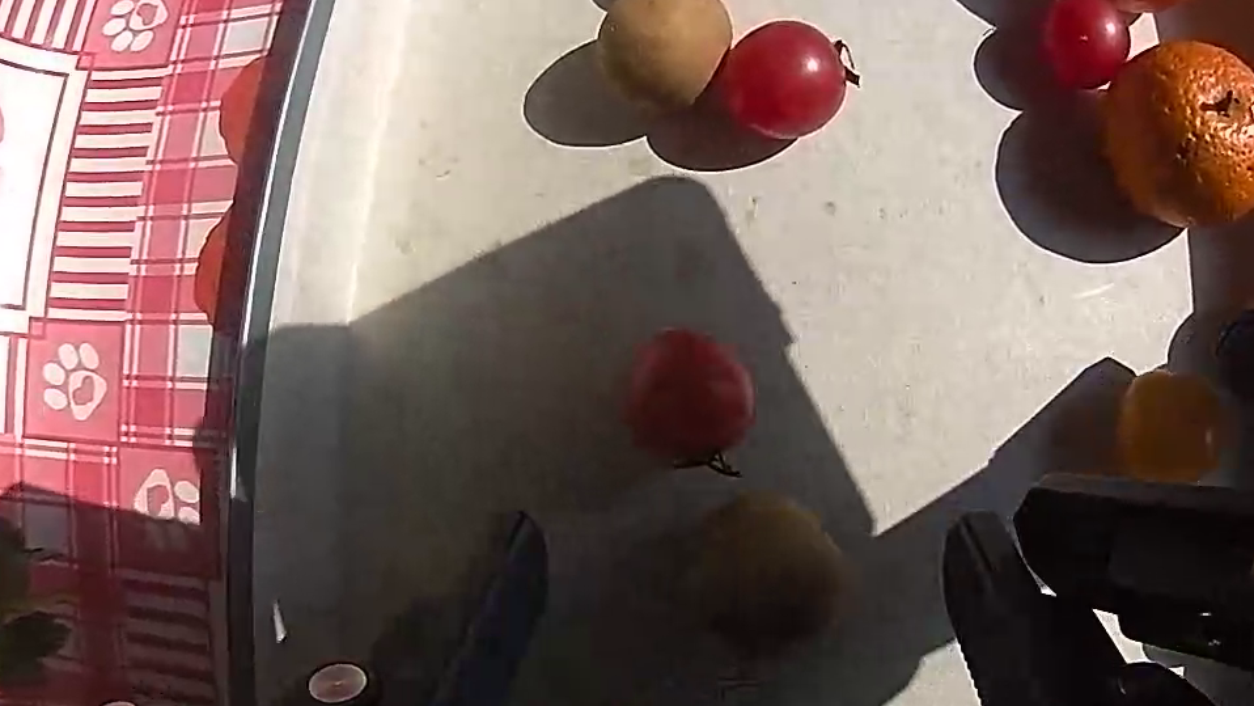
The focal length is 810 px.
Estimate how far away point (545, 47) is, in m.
0.16
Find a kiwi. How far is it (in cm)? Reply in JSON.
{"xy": [668, 33], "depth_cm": 13.8}
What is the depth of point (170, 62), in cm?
16.2
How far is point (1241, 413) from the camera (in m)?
0.15
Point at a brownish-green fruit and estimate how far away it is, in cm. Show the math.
Location: (770, 576)
Edges: (703, 619), (825, 529)
Span in the image = √((825 - 703)² + (619 - 529)²) = 152 px
True span ≈ 2.4 cm
Distance = focal length · true span / span in the image = 810 · 2.4 / 152 = 12.8 cm
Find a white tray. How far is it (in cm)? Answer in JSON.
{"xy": [471, 245], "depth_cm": 15.4}
